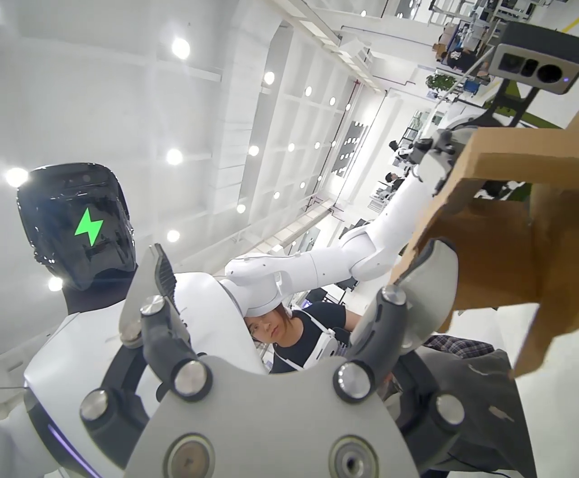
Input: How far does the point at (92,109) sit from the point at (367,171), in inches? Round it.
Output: 245 in
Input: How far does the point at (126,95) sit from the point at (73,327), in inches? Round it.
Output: 153 in
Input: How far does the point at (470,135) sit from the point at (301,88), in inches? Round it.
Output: 229 in
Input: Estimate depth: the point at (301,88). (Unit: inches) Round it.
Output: 196 in
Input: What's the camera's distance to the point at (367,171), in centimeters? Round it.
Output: 634 cm
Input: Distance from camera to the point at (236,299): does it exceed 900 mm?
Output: no
